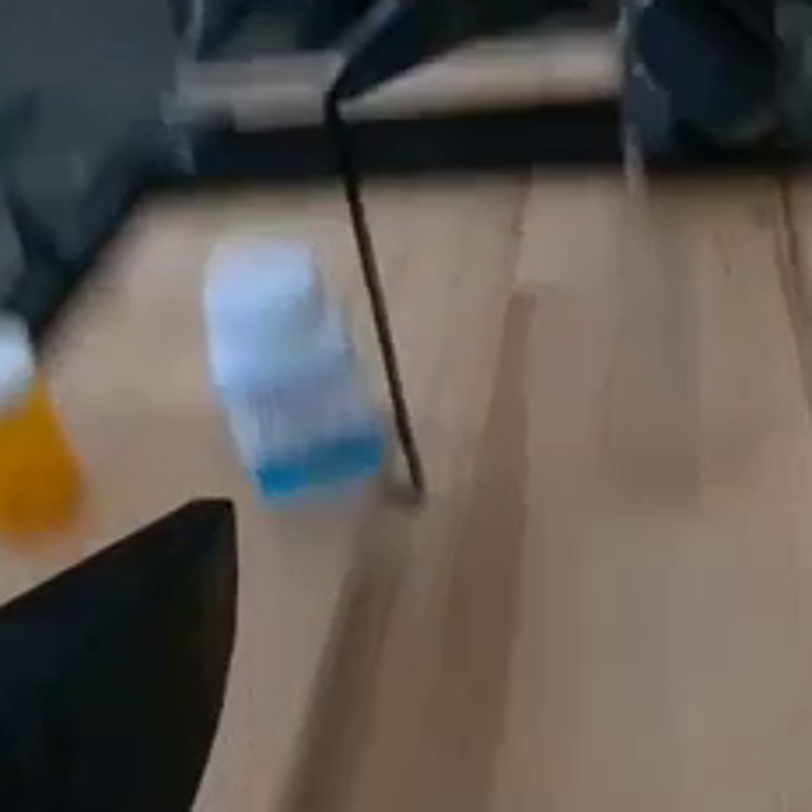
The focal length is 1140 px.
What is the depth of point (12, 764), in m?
0.063
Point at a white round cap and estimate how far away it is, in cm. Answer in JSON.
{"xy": [260, 281], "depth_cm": 37.3}
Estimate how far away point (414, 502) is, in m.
0.471
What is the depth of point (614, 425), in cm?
49.1
